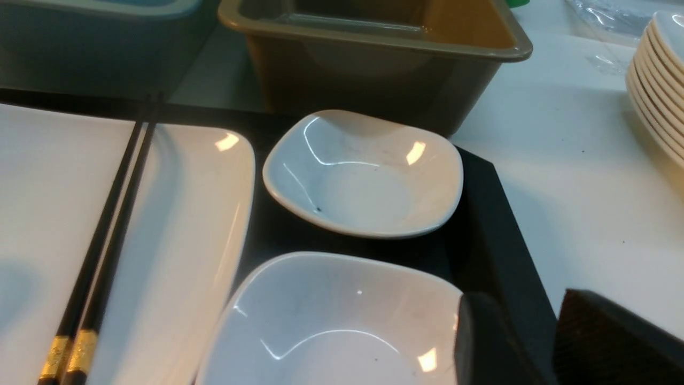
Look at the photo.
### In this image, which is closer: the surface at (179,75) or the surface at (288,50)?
the surface at (288,50)

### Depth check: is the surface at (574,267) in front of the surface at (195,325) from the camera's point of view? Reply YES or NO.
NO

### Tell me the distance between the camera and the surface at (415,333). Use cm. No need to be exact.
23 cm

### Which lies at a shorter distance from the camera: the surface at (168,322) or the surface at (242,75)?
the surface at (168,322)

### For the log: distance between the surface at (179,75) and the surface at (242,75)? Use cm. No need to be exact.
6 cm

